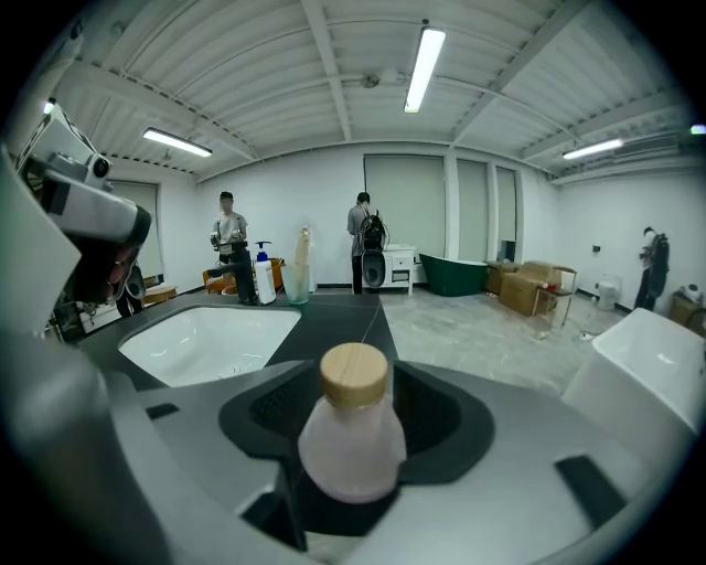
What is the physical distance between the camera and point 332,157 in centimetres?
245.4

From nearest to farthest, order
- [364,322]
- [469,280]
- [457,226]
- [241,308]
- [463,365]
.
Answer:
1. [364,322]
2. [241,308]
3. [463,365]
4. [469,280]
5. [457,226]

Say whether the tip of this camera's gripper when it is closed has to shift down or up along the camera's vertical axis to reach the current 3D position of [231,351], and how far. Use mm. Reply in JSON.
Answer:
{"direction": "down", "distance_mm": 90}

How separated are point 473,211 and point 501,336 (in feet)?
7.67

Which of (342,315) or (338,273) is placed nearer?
(342,315)

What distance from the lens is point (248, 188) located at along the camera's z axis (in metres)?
2.68

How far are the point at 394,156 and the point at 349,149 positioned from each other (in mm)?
788

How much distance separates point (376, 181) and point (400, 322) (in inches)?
91.57

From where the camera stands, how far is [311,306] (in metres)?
0.40

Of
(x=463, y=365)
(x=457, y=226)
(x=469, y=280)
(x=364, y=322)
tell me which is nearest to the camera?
(x=364, y=322)

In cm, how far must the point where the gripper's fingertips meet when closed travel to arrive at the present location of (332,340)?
16.0

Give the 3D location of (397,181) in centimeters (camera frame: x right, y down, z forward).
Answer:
(74.3, -170.6, 255.5)

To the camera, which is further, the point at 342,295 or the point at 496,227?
the point at 496,227

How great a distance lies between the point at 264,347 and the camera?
11.76 inches

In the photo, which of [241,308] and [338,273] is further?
[338,273]

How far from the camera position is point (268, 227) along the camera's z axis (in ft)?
9.30

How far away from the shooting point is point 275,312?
38.9cm

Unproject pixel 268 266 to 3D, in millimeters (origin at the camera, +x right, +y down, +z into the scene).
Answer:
(-227, -39, 412)

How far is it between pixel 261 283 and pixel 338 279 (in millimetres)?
2520

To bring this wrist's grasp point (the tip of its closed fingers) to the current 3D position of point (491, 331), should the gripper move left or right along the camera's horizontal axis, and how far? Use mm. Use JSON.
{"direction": "right", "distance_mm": 1351}

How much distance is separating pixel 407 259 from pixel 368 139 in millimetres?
2031

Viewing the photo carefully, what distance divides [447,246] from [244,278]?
119.97 inches

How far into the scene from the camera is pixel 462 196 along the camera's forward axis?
2.48m

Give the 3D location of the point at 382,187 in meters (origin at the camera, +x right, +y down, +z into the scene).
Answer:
(0.477, -1.604, 2.597)

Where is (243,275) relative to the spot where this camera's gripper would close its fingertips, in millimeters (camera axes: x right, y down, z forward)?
(-298, -69, 302)

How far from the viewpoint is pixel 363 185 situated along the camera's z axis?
253.2cm

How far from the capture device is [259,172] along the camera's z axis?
2590mm
